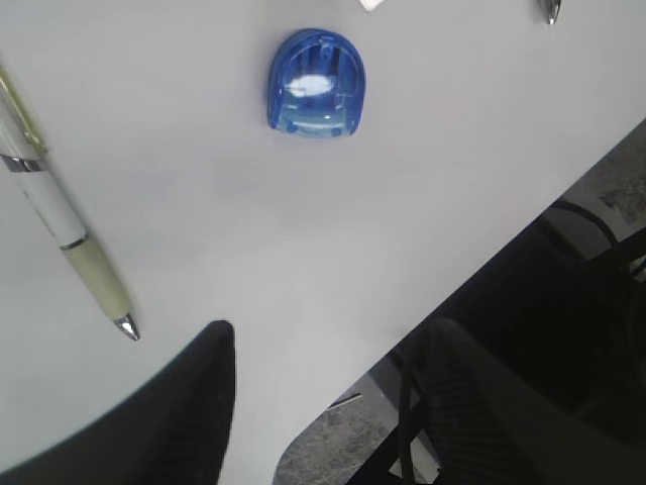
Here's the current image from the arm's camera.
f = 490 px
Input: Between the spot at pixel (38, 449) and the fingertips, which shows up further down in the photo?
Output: the spot at pixel (38, 449)
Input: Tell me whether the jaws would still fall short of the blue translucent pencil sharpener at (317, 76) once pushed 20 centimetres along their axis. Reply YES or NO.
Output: NO
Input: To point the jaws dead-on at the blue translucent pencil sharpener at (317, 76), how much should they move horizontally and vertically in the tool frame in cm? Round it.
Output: 1 left and 6 up
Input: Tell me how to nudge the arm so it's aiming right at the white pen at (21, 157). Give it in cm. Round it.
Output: 11 left and 3 up
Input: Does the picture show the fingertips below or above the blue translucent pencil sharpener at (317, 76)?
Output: below
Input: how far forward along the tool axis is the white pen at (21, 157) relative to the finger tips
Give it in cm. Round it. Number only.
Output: 8
